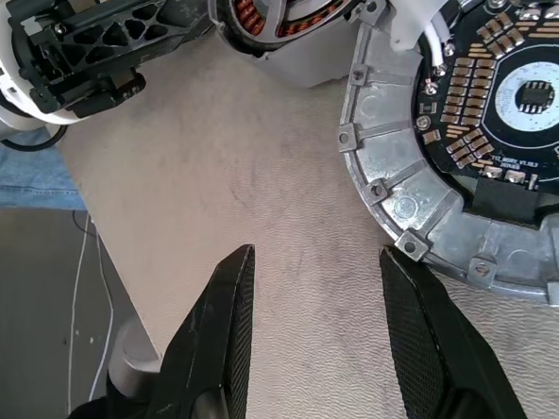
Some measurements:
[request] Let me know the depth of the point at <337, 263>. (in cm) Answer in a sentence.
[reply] The camera is separated from the point at <337, 263> by 12.4 cm.
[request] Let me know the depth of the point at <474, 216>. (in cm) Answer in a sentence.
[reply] The camera is separated from the point at <474, 216> by 8.2 cm.
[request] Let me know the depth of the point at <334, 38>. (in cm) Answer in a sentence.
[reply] The camera is separated from the point at <334, 38> by 10.8 cm.
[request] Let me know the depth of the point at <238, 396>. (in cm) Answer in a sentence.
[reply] The camera is separated from the point at <238, 396> by 7.0 cm.
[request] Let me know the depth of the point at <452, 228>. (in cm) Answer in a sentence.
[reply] The camera is separated from the point at <452, 228> by 7.9 cm.
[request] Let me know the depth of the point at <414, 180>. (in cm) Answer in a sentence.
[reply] The camera is separated from the point at <414, 180> by 8.5 cm.
